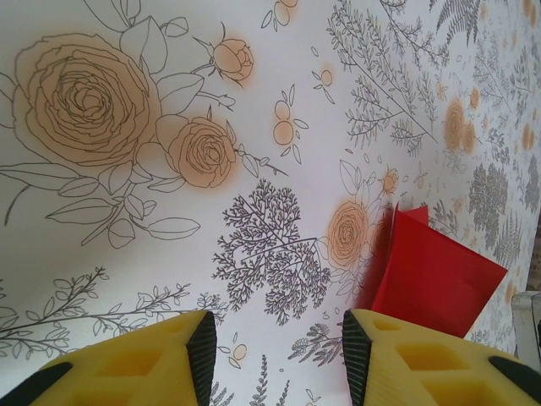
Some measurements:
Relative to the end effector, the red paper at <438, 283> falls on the right.
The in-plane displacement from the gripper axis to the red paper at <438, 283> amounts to 0.11 m right and 0.07 m down.
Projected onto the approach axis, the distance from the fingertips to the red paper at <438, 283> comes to 0.10 m.
